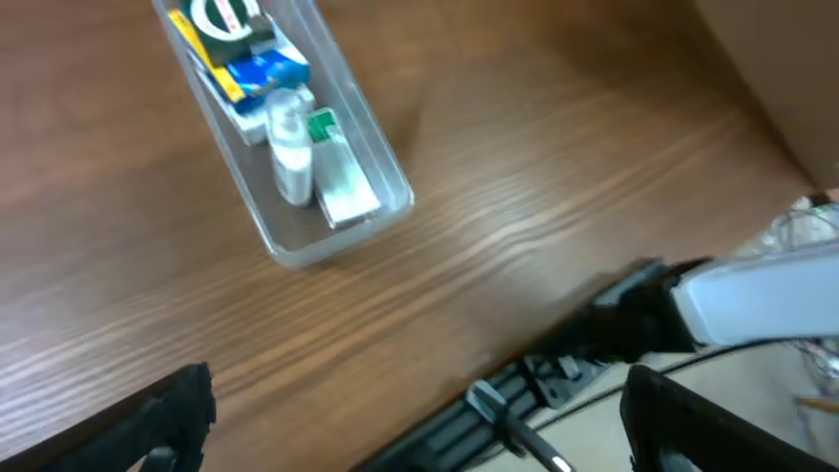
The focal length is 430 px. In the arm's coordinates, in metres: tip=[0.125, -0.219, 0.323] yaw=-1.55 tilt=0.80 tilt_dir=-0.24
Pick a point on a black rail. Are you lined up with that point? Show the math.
Black rail: pixel (526, 407)
Where the gripper would land if it went straight down: (330, 376)
Error right in the image ≈ 0.195 m
Error up in the image ≈ -0.029 m
Image right, in the arm's axes = (cos(yaw), sin(yaw)) = (cos(-1.55), sin(-1.55)) = (0.021, -1.000)
Image up, in the arm's axes = (-sin(yaw), cos(yaw)) = (1.000, 0.021)
Move = error right × image right + error up × image up = 0.195 × (0.021, -1.000) + (-0.029) × (1.000, 0.021) = (-0.025, -0.196) m
Target = tip + move = (0.125, -0.219) + (-0.025, -0.196) = (0.100, -0.415) m
Length of the move = √((-0.025)² + (-0.196)²) = 0.198 m
Lined up (within 0.02 m)? 0.198 ≥ 0.02, so no
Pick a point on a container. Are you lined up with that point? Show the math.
Container: pixel (302, 249)
Where the gripper would land if it went straight down: (330, 376)
Error right in the image ≈ -0.036 m
Error up in the image ≈ 0.122 m
Image right, in the arm's axes = (cos(yaw), sin(yaw)) = (cos(-1.55), sin(-1.55)) = (0.021, -1.000)
Image up, in the arm's axes = (-sin(yaw), cos(yaw)) = (1.000, 0.021)
Move = error right × image right + error up × image up = -0.036 × (0.021, -1.000) + 0.122 × (1.000, 0.021) = (0.121, 0.039) m
Target = tip + move = (0.125, -0.219) + (0.121, 0.039) = (0.246, -0.180) m
Length of the move = √(0.121² + 0.039²) = 0.127 m
Lined up (within 0.02 m)? 0.127 ≥ 0.02, so no
